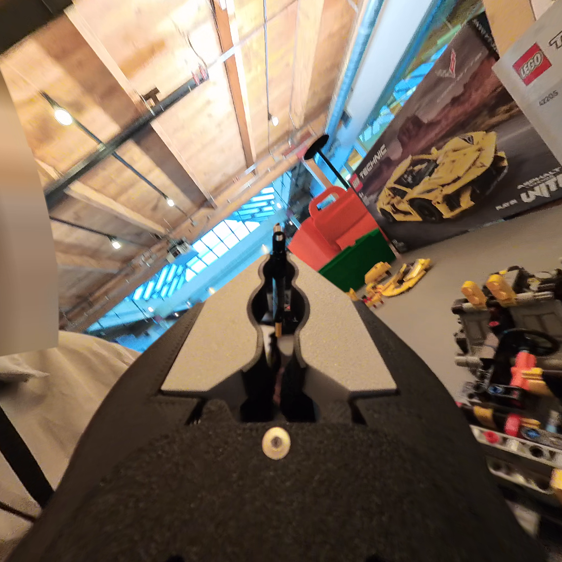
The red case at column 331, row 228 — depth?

878 mm from the camera.

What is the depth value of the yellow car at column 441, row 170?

It's about 430 mm away.

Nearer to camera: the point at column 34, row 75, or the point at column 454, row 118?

That would be the point at column 454, row 118.

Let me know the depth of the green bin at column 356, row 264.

Roughly 663 mm.

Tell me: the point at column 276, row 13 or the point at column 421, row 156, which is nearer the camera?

The point at column 421, row 156 sits closer.

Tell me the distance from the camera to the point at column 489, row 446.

Looks like 115 mm.

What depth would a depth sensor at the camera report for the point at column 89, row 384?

I'd estimate 333 mm.

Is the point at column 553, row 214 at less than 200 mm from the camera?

no

